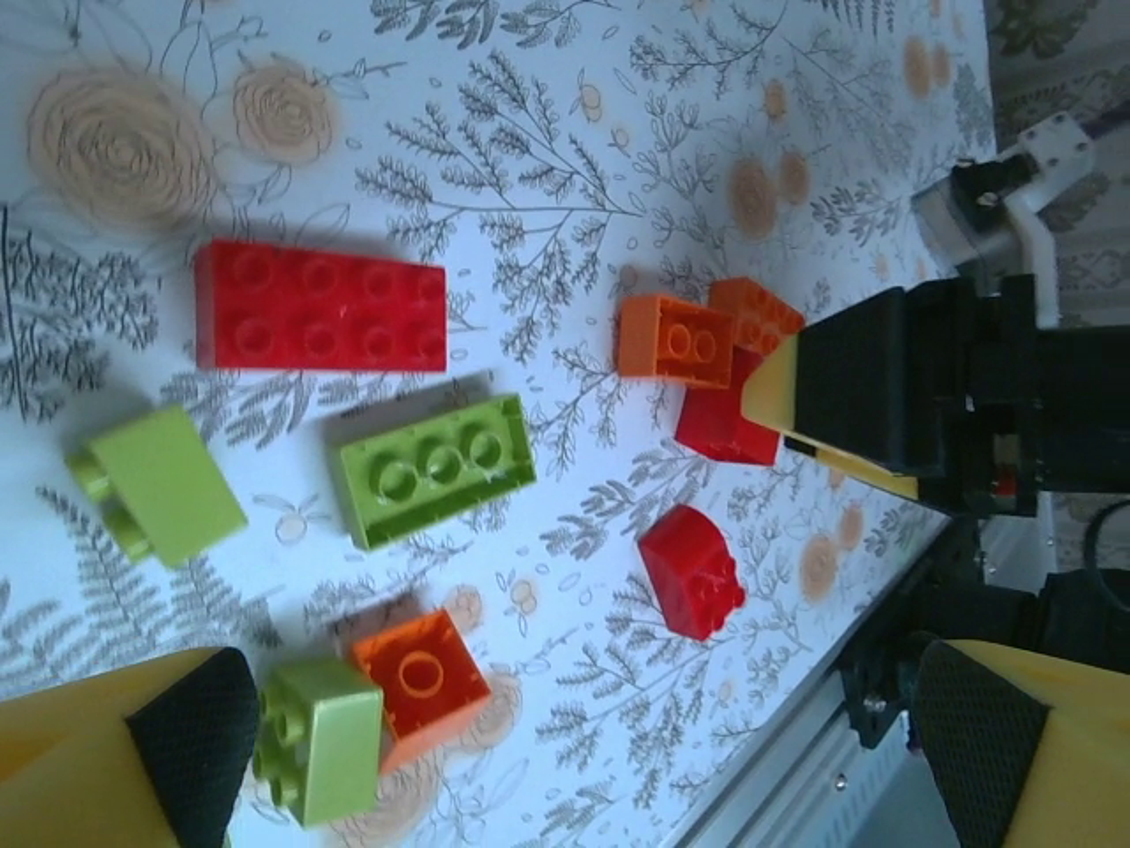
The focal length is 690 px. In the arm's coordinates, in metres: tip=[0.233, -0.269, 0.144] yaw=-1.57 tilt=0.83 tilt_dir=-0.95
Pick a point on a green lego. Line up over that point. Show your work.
Green lego: at (433, 463)
Spot straight below the gripper: (272, 552)
Offset right in the image ≈ 0.047 m
Offset up in the image ≈ 0.023 m
Image right, in the arm's axes = (cos(yaw), sin(yaw)) = (cos(-1.57), sin(-1.57)) = (0.001, -1.000)
Image up, in the arm's axes = (-sin(yaw), cos(yaw)) = (1.000, 0.001)
Move = offset right × image right + offset up × image up = 0.047 × (0.001, -1.000) + 0.023 × (1.000, 0.001) = (0.023, -0.047) m
Goal = tip + move = (0.233, -0.269) + (0.023, -0.047) = (0.256, -0.316) m
Distance to move = √(0.023² + (-0.047)²) = 0.052 m
Already lined up (within 0.02 m)? 0.052 ≥ 0.02, so no
